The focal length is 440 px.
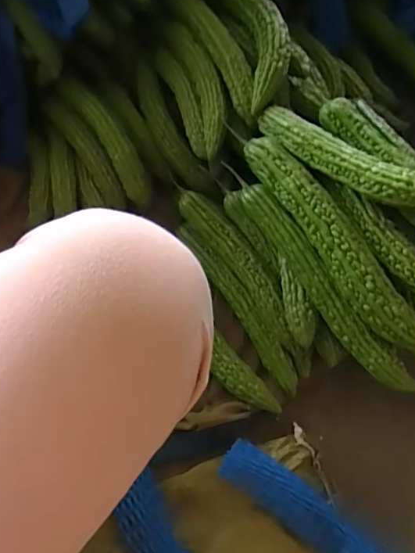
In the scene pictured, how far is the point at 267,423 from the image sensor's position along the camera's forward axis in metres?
0.581

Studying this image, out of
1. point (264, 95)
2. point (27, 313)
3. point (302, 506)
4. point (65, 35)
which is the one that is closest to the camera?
point (27, 313)

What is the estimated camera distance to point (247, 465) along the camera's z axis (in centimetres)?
53.5

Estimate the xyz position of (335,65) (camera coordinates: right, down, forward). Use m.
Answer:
(0.223, -0.368, 0.765)

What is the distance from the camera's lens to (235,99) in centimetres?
59.6

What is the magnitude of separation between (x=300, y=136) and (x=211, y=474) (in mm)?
427

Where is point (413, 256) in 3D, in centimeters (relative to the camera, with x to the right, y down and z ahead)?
(22.5, -2.3, 49.1)

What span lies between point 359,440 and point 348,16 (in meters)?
0.729

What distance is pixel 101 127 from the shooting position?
2.187 feet

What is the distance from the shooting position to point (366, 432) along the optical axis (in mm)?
582

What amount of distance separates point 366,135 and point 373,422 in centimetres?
36.2

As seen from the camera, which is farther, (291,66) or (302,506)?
(291,66)

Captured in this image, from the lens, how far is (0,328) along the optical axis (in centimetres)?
20.4

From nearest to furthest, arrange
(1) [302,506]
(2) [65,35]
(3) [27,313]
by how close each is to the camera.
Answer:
(3) [27,313], (1) [302,506], (2) [65,35]

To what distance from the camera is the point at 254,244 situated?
621mm

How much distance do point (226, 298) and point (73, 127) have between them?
1.234 feet

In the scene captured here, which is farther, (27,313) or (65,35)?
(65,35)

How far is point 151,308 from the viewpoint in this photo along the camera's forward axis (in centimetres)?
21.2

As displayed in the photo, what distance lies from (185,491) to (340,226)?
365mm

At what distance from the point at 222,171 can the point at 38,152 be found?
0.354 m

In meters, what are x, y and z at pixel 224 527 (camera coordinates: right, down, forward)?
(0.020, 0.295, 0.533)

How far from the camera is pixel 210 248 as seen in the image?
641 mm

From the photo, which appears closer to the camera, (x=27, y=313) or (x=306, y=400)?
(x=27, y=313)
